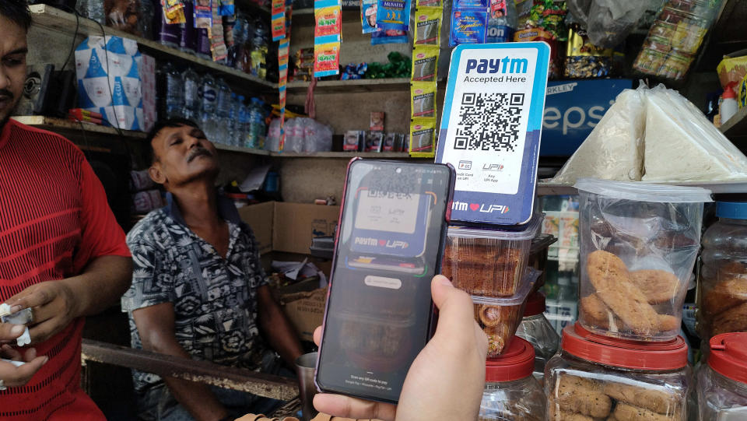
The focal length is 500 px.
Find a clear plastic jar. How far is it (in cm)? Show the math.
Pixel: (616, 380)
Edges: (545, 377), (688, 381)
Size in the image = √((688 − 545)² + (381 − 377)²) = 143 px
True size ≈ 16.9 cm
Distance = focal length × true size ÷ size in the image = 500 × 16.9 ÷ 143 = 59.1 cm
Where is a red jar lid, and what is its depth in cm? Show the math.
Pixel: (624, 350)
Edges: (563, 342), (686, 359)
Size in the image = √((686 − 563)² + (359 − 342)²) = 124 px
True size ≈ 14.5 cm
Distance = focal length × true size ÷ size in the image = 500 × 14.5 ÷ 124 = 58.5 cm
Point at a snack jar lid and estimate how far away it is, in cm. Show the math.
Pixel: (643, 191)
Edges: (573, 186), (712, 200)
Size in the image = √((712 − 573)² + (200 − 186)²) = 140 px
True size ≈ 17.1 cm
Distance = focal length × true size ÷ size in the image = 500 × 17.1 ÷ 140 = 61.1 cm
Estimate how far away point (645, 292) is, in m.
0.608
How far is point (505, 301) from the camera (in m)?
0.638
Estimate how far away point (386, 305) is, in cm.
52.9
